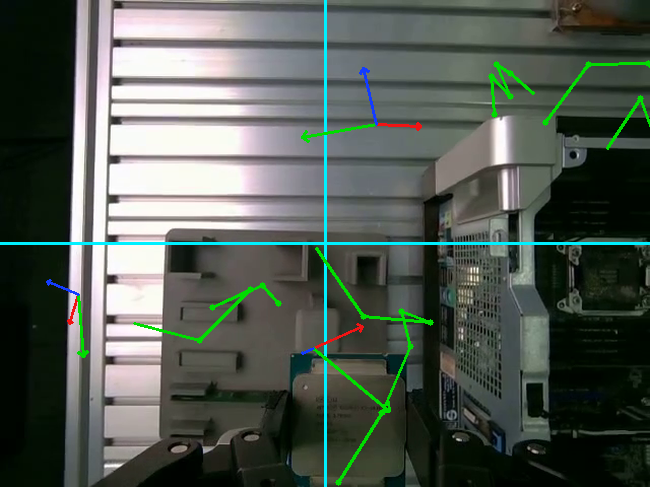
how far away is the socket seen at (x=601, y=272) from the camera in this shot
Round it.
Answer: 15 inches
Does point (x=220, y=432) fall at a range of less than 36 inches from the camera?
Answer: yes
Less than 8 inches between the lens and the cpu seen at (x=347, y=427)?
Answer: yes
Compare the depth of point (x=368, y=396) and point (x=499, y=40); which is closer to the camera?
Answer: point (x=368, y=396)
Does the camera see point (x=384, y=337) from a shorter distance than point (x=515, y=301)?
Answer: no
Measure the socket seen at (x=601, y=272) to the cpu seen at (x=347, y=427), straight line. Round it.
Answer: 14 inches
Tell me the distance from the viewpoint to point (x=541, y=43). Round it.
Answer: 16 inches
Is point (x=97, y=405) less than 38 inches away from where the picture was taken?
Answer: yes
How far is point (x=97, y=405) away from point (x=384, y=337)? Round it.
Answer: 11 inches
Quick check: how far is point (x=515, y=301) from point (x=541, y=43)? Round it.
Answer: 13 inches
